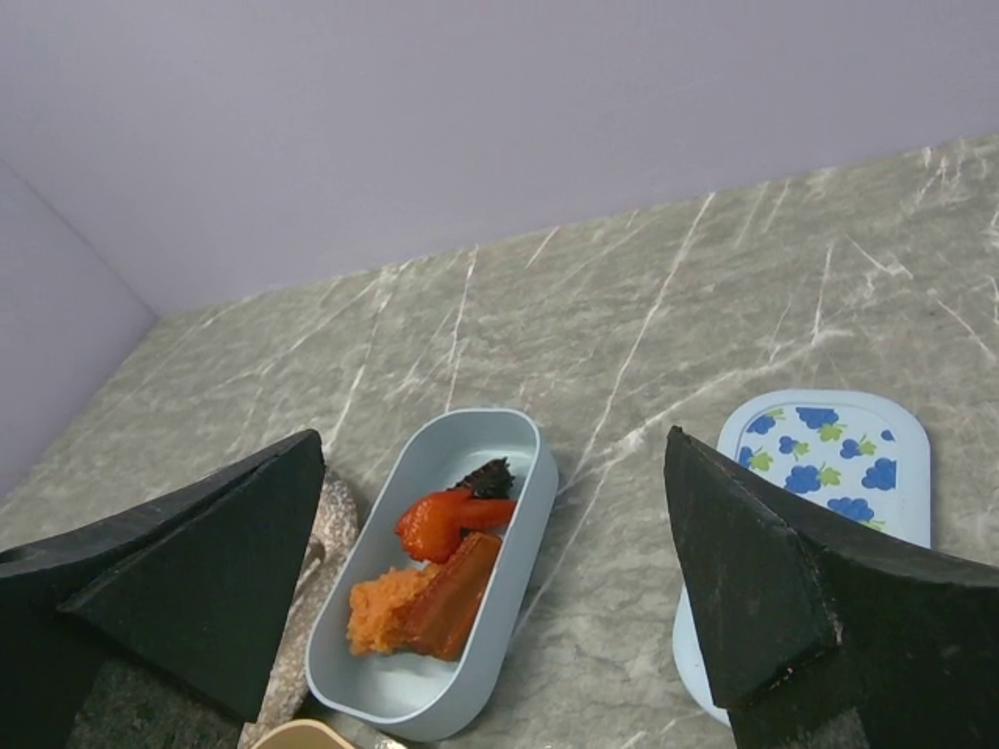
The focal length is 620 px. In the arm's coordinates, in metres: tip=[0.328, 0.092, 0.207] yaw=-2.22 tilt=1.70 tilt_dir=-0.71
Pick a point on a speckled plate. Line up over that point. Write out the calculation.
Speckled plate: pixel (845, 448)
Where the gripper would land: (685, 720)
Gap right in the picture ≈ 0.109 m
Gap up in the picture ≈ 0.113 m
Picture right, in the arm's axes = (cos(yaw), sin(yaw)) = (cos(-2.22), sin(-2.22)) = (-0.605, -0.797)
Picture up, in the arm's axes = (-sin(yaw), cos(yaw)) = (0.797, -0.605)
Move = gap right × picture right + gap up × picture up = 0.109 × (-0.605, -0.797) + 0.113 × (0.797, -0.605) = (0.024, -0.155) m
New position = tip + move = (0.328, 0.092) + (0.024, -0.155) = (0.352, -0.063) m
Distance to move = √(0.024² + (-0.155)²) = 0.157 m
Lined up to begin with (within 0.02 m)? 0.157 ≥ 0.02, so no
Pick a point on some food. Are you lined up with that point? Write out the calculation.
Food: pixel (422, 612)
Where the gripper would land: (685, 720)
Gap right in the picture ≈ -0.121 m
Gap up in the picture ≈ 0.057 m
Picture right, in the arm's axes = (cos(yaw), sin(yaw)) = (cos(-2.22), sin(-2.22)) = (-0.605, -0.797)
Picture up, in the arm's axes = (-sin(yaw), cos(yaw)) = (0.797, -0.605)
Move = gap right × picture right + gap up × picture up = -0.121 × (-0.605, -0.797) + 0.057 × (0.797, -0.605) = (0.119, 0.062) m
New position = tip + move = (0.328, 0.092) + (0.119, 0.062) = (0.447, 0.154) m
Distance to move = √(0.119² + 0.062²) = 0.134 m
Lined up (within 0.02 m)? 0.134 ≥ 0.02, so no
